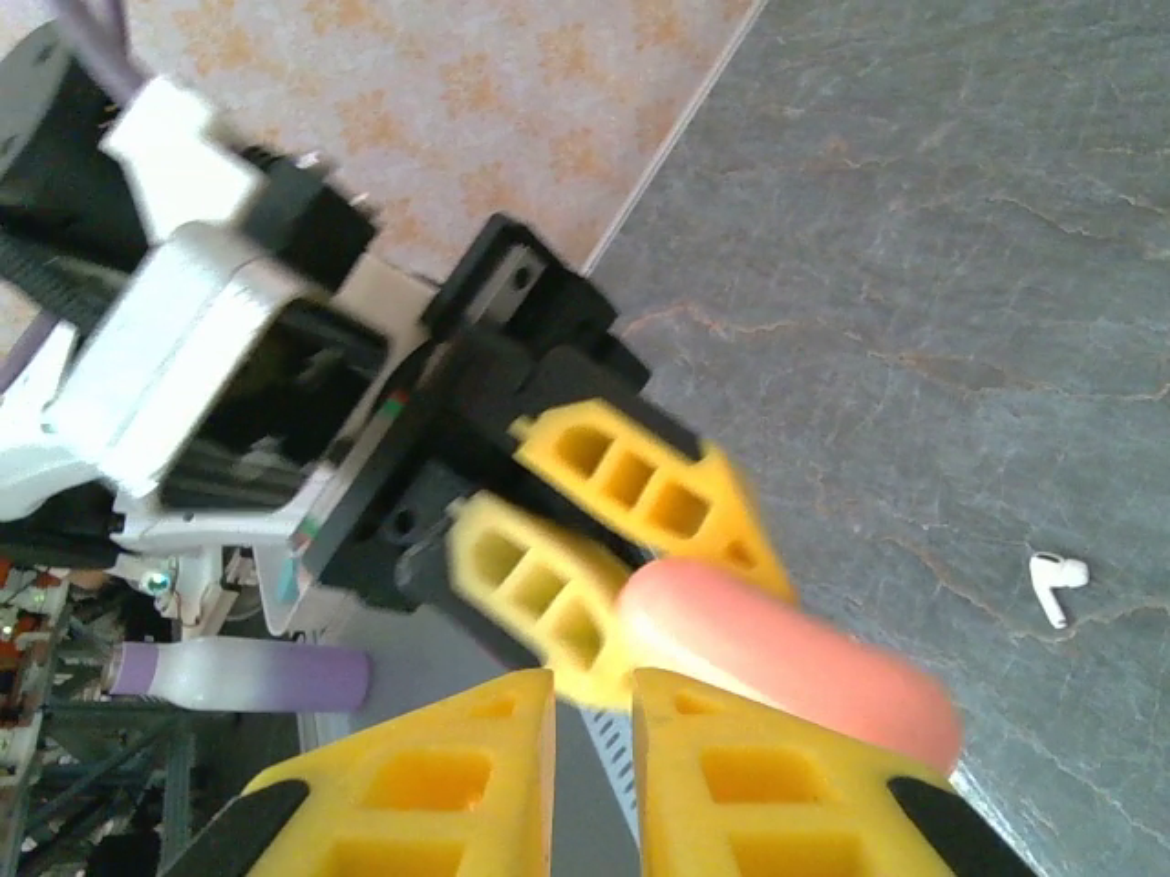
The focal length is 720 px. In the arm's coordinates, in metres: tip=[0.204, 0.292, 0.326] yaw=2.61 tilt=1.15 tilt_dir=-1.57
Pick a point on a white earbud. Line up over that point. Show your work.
White earbud: at (1050, 570)
Going straight down, the gripper lands: right of the picture
Error right in the picture ≈ -0.025 m
Error up in the picture ≈ 0.076 m
Picture right, in the arm's axes = (cos(yaw), sin(yaw)) = (cos(2.61), sin(2.61)) = (-0.862, 0.507)
Picture up, in the arm's axes = (-sin(yaw), cos(yaw)) = (-0.507, -0.862)
Move = error right · picture right + error up · picture up = -0.025 · (-0.862, 0.507) + 0.076 · (-0.507, -0.862) = (-0.017, -0.078) m
Goal = tip + move = (0.204, 0.292) + (-0.017, -0.078) = (0.187, 0.214) m
Length of the move = √((-0.017)² + (-0.078)²) = 0.080 m
Already lined up (within 0.02 m)? 0.080 ≥ 0.02, so no
